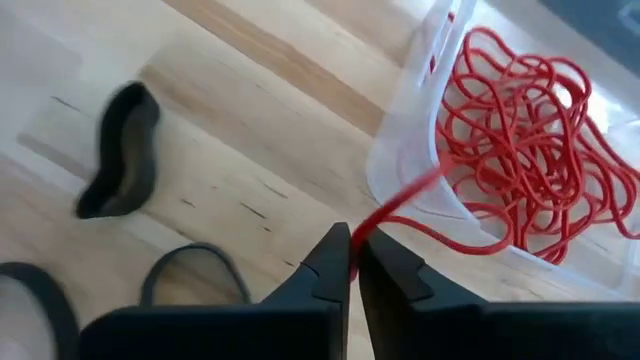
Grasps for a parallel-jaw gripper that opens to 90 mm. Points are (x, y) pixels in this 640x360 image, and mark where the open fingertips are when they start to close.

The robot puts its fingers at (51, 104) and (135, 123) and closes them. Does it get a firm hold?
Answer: No

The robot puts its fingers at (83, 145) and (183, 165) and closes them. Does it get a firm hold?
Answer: Yes

